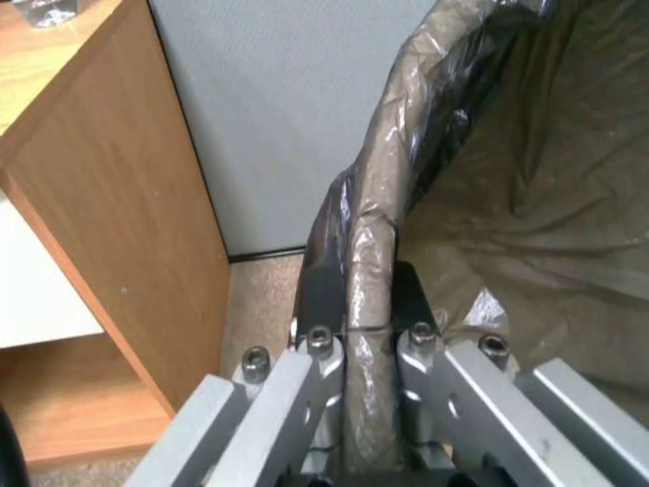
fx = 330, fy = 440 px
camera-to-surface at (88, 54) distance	323 mm
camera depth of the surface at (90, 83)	324 mm
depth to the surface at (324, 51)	494 mm
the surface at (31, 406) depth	537 mm
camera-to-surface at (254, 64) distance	507 mm
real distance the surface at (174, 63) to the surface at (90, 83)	205 mm
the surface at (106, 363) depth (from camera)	570 mm
